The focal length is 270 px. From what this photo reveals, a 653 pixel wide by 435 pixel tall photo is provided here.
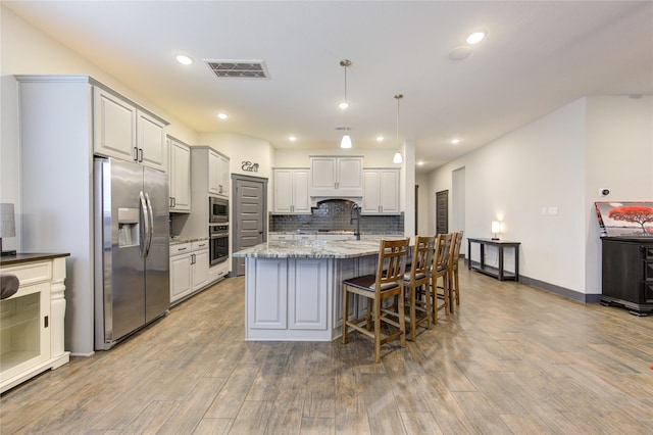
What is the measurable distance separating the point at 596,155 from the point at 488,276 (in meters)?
2.71

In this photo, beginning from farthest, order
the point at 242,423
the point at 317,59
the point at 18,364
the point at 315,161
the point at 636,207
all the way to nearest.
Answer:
1. the point at 315,161
2. the point at 636,207
3. the point at 317,59
4. the point at 18,364
5. the point at 242,423

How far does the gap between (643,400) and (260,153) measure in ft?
19.6

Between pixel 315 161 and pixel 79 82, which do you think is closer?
pixel 79 82

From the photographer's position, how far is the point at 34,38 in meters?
2.41

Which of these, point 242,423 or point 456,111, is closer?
point 242,423

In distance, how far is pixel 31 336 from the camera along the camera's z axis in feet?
6.66

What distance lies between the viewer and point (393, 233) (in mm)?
6387

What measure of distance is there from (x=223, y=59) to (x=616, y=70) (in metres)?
4.37

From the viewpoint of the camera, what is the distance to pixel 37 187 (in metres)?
2.28

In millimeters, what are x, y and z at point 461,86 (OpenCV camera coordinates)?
(1701, -1650, 3432)

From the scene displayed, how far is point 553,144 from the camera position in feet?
14.1

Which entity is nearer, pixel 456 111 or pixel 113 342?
pixel 113 342

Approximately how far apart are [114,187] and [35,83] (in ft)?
3.33

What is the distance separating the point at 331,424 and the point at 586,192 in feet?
14.7

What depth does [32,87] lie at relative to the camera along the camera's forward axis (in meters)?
2.27

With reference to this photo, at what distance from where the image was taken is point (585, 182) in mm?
3779

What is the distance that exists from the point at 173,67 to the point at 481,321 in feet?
14.9

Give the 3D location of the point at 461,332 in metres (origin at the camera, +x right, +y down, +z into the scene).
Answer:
(1.40, 1.19, 2.83)

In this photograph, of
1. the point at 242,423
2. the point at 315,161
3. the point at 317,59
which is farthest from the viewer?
the point at 315,161

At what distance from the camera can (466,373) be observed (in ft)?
6.84

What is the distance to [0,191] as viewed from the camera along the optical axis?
2.14 m

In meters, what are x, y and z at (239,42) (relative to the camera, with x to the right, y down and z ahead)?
(-0.84, -1.69, 2.63)
